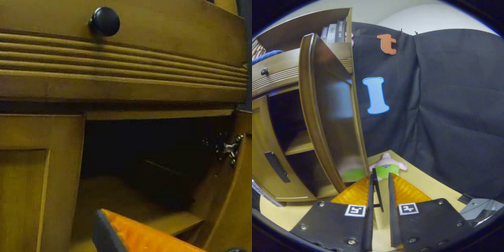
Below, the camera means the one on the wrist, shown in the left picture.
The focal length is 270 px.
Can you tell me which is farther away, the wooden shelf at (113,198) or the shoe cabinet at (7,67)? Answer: The wooden shelf
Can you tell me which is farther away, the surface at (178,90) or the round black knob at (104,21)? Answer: The surface at (178,90)
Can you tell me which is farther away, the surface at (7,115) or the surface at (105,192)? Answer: The surface at (105,192)
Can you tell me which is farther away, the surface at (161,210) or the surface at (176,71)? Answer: The surface at (161,210)
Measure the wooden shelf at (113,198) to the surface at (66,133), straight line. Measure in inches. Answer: 12.8 in
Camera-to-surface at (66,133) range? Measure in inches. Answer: 8.5 in
